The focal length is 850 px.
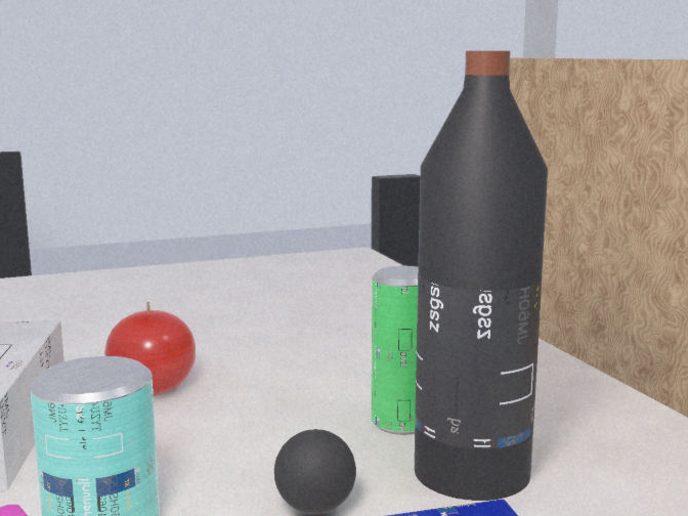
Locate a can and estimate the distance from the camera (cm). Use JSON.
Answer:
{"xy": [394, 348], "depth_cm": 68.7}

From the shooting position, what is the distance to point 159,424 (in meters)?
0.73

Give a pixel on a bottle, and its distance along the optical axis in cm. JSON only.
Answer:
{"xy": [479, 292], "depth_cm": 56.7}

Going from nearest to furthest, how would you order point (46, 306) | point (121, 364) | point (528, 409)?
1. point (121, 364)
2. point (528, 409)
3. point (46, 306)

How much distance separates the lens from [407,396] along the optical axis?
0.69 m

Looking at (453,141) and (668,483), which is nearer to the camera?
(453,141)

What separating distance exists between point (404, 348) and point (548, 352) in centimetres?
27.5

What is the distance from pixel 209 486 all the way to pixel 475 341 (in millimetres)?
223

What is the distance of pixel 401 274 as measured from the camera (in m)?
0.69

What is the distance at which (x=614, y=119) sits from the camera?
1.09 m

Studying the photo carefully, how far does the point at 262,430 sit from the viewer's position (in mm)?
717

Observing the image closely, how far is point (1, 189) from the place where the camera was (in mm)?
2172

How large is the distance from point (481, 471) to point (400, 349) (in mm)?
128

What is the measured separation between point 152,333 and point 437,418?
290 mm

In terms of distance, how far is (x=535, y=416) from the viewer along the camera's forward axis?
74.3 centimetres

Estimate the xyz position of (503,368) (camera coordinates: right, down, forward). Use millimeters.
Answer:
(109, 75, 581)

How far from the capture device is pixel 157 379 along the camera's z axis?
2.498 ft

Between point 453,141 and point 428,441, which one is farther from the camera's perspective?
point 428,441

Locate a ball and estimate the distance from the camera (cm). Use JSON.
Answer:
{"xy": [314, 471], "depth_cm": 56.0}

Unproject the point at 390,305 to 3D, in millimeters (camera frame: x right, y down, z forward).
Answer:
(37, 38, 680)
